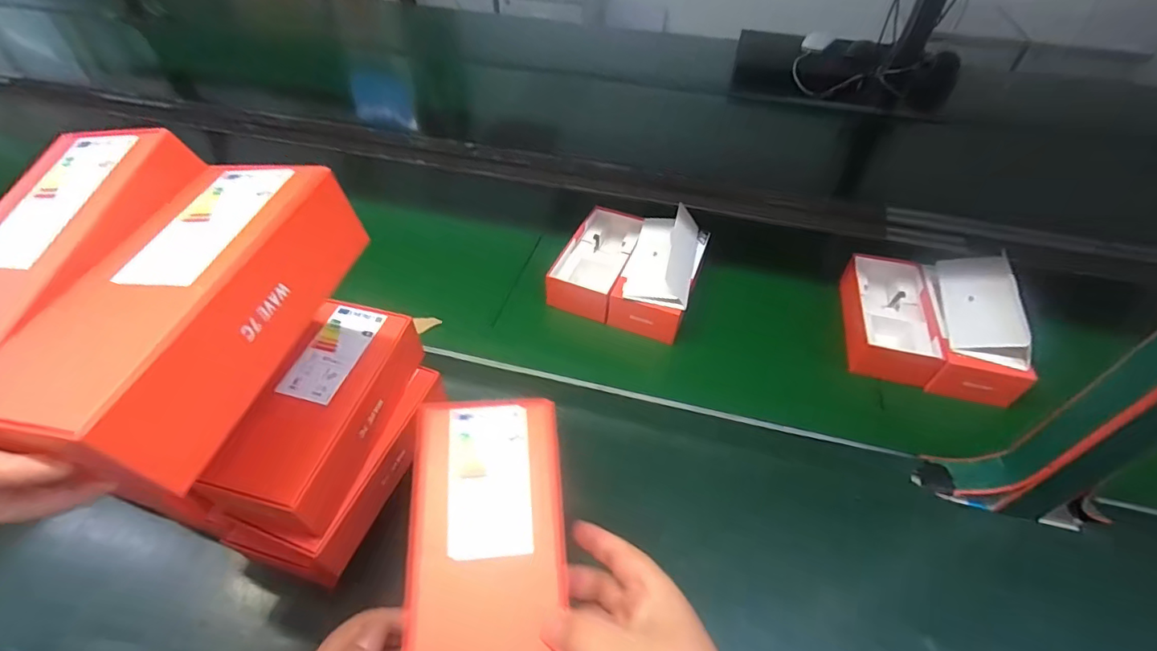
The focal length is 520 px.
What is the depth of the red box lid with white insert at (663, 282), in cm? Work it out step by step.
Edge pixels: (680, 203), (637, 335)
Real size ≈ 18.2 cm
Apparent size = √((680 - 637)² + (335 - 203)²) = 139 px
Depth = focal length · real size / apparent size = 520 · 18.2 / 139 = 68.1 cm
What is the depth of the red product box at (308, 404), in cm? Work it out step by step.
Edge pixels: (398, 313), (246, 523)
Real size ≈ 21.0 cm
Apparent size = √((398 - 246)² + (523 - 313)²) = 259 px
Depth = focal length · real size / apparent size = 520 · 21.0 / 259 = 42.2 cm
